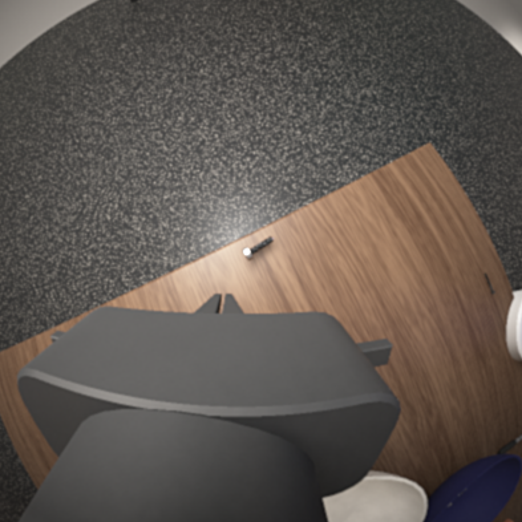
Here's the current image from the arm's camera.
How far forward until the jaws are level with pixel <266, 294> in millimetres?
69 millimetres.
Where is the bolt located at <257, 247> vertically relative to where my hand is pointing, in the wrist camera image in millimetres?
Up by 13 millimetres.
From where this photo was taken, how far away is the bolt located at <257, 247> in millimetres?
214 millimetres.
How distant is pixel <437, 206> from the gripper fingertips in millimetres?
242 millimetres.
